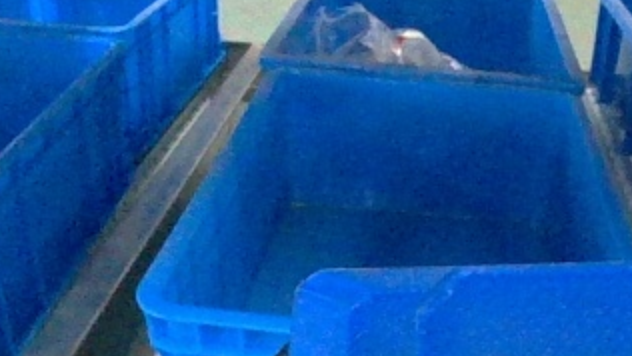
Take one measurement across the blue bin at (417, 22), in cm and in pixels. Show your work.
Real size ≈ 33.9 cm
Edge pixels: (290, 12), (567, 35)
Size in pixels = √((567 - 290)² + (35 - 12)²) = 278 px
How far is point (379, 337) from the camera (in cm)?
7.5
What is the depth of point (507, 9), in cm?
123.5
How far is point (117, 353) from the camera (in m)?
0.666
